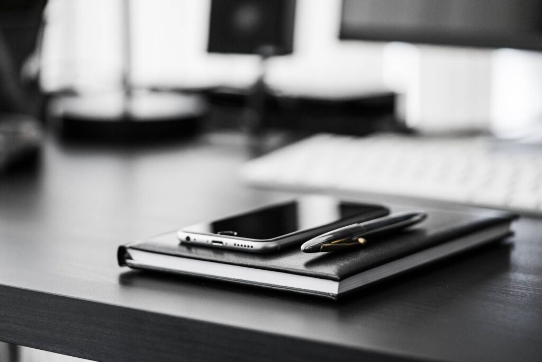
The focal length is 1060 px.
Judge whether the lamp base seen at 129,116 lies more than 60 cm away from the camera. yes
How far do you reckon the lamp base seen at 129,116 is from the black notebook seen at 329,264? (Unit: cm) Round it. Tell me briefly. They're about 68 cm apart.
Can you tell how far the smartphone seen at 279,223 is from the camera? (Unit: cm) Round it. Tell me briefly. About 63 cm from the camera.
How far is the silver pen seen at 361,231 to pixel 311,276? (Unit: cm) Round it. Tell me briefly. It comes to 6 cm.
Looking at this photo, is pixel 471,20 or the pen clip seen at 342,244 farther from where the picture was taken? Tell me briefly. I think pixel 471,20.
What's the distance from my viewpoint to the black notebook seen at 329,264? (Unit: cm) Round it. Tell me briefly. 56 cm, roughly.
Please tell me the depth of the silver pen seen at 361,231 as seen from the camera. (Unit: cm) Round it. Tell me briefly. It's roughly 59 cm from the lens.
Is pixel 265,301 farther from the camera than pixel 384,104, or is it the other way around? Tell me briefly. My answer is pixel 384,104.
